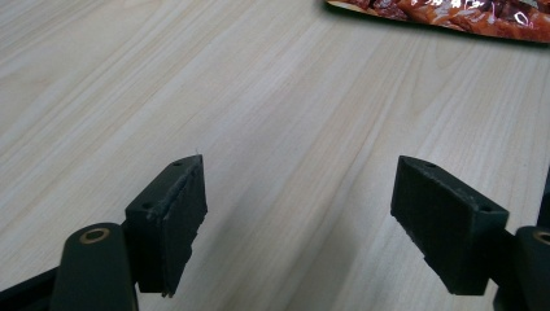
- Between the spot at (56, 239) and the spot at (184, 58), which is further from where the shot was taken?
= spot at (184, 58)
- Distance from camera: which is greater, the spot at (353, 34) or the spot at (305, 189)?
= spot at (353, 34)
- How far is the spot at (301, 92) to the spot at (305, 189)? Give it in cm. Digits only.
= 5.4
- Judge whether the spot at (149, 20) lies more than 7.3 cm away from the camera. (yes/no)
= Yes
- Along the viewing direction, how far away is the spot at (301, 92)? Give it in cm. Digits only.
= 15.1
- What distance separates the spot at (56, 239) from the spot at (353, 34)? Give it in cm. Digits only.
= 18.4
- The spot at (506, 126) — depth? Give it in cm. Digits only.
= 14.8
